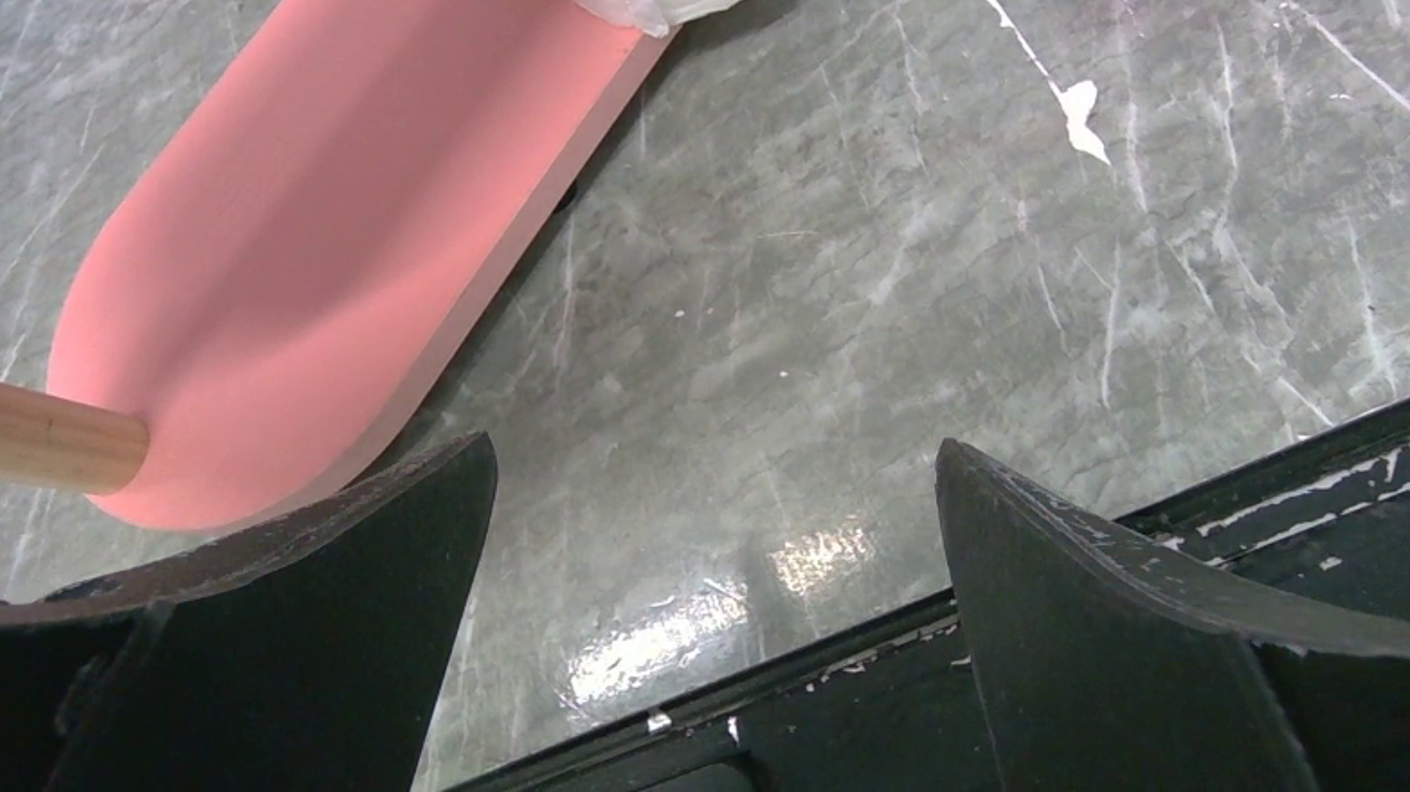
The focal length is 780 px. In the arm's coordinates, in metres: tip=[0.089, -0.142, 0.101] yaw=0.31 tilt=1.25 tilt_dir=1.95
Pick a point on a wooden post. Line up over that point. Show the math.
Wooden post: pixel (58, 445)
Where the gripper would land: (791, 530)
Gap right in the image: about -0.235 m
Gap up in the image: about 0.026 m
Image right, in the arm's axes = (cos(yaw), sin(yaw)) = (cos(0.31), sin(0.31)) = (0.952, 0.305)
Image up, in the arm's axes = (-sin(yaw), cos(yaw)) = (-0.305, 0.952)
Move = gap right * image right + gap up * image up = -0.235 * (0.952, 0.305) + 0.026 * (-0.305, 0.952) = (-0.232, -0.047) m
Goal = tip + move = (0.089, -0.142) + (-0.232, -0.047) = (-0.143, -0.189) m
Length of the move = sqrt((-0.232)^2 + (-0.047)^2) = 0.237 m
Lined up before moving (within 0.02 m)? 0.237 >= 0.02, so no
